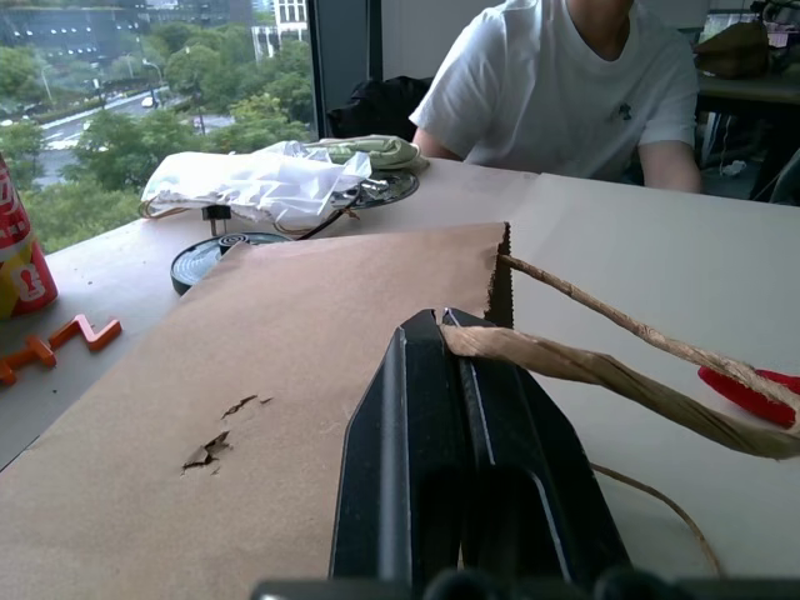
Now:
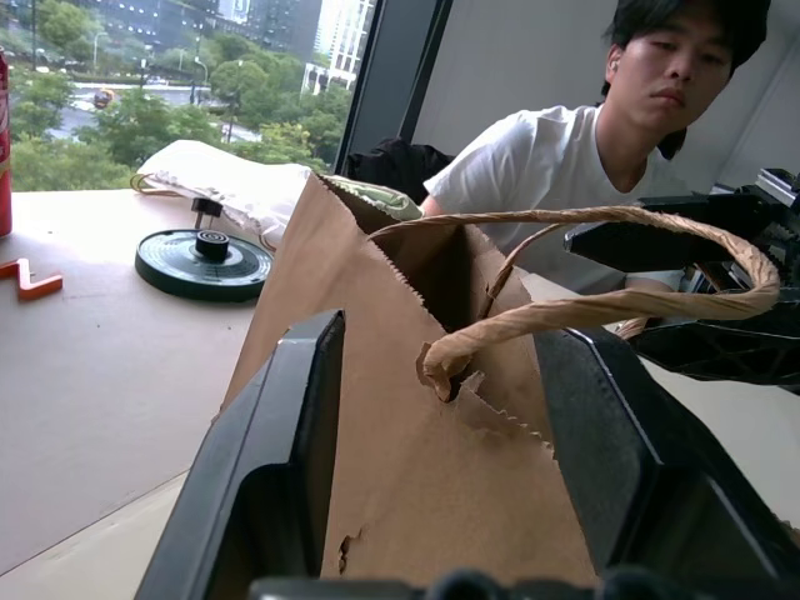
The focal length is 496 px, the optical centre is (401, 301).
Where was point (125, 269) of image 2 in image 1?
[167, 295]
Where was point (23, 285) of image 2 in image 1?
[89, 338]
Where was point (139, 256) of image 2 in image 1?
[175, 279]
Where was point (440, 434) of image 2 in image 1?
hidden
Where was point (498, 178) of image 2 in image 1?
[480, 87]
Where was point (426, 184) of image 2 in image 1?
[412, 118]
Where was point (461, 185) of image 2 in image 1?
[446, 107]
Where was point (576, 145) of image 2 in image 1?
[551, 26]
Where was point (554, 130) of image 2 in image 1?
[524, 19]
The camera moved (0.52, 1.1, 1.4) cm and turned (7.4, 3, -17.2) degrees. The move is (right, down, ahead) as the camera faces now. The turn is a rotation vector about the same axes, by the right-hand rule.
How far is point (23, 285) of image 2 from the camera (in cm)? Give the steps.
Same point in image 1: (89, 338)
Lens distortion: too large to triangulate
Depth by eye ~ 34.8 cm
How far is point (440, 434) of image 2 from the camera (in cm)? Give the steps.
Same point in image 1: hidden, so can't triangulate
Depth by eye ~ 11.1 cm
